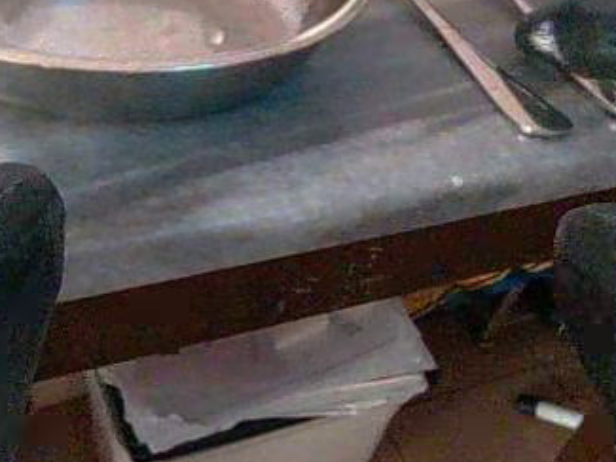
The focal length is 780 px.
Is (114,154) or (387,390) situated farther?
(387,390)

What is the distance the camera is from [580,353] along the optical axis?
9.9 centimetres

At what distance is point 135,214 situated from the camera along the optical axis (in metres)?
0.188

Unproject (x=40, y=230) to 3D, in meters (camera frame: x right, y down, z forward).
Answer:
(-0.032, 0.000, 0.091)

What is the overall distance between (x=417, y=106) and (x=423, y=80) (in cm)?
1.7

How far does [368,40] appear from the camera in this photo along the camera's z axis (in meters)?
0.269

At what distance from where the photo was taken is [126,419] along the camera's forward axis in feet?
2.253

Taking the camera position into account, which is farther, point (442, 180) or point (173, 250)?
point (442, 180)

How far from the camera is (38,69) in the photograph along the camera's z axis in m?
0.177

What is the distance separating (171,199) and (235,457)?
1.999 feet

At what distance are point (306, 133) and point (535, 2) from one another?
0.487ft

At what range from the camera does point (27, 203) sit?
89 millimetres

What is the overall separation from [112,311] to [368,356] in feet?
1.970

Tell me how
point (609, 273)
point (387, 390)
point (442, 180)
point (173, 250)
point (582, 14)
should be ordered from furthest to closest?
point (387, 390) → point (582, 14) → point (442, 180) → point (173, 250) → point (609, 273)

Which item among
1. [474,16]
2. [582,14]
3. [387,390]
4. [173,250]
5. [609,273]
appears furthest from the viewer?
[387,390]

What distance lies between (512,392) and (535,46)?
2.924 ft

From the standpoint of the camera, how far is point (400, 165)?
0.220 m

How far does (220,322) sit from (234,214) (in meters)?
0.033

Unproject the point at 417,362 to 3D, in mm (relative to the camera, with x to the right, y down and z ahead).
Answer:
(106, 128, 778)

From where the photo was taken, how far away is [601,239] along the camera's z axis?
96 mm

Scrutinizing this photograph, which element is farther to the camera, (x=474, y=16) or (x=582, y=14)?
(x=474, y=16)

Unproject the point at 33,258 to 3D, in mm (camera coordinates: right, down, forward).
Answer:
(-32, 3, 88)

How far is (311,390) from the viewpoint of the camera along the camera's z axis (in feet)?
2.416
